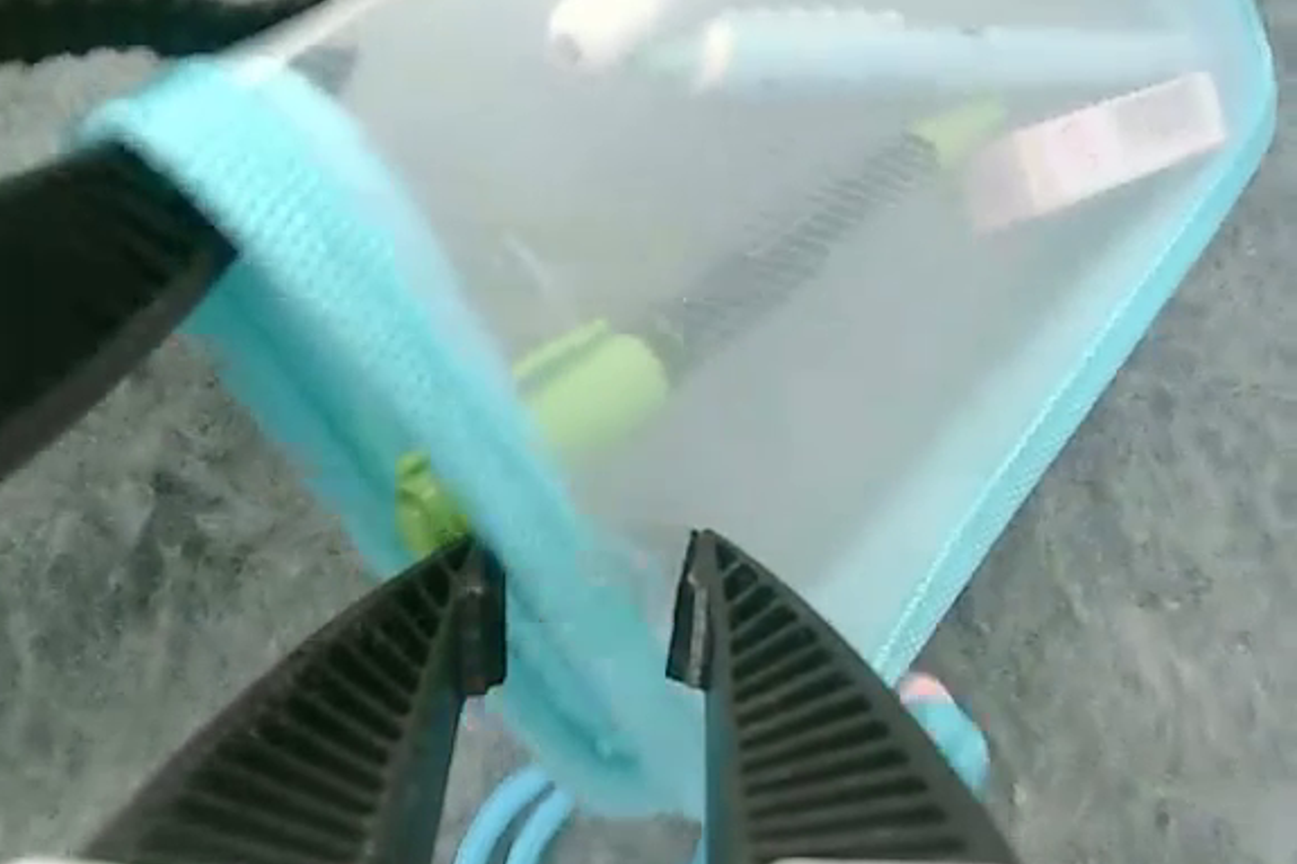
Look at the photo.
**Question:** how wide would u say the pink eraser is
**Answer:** 0.018 m

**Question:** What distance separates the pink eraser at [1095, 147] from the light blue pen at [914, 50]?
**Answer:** 0.049 m

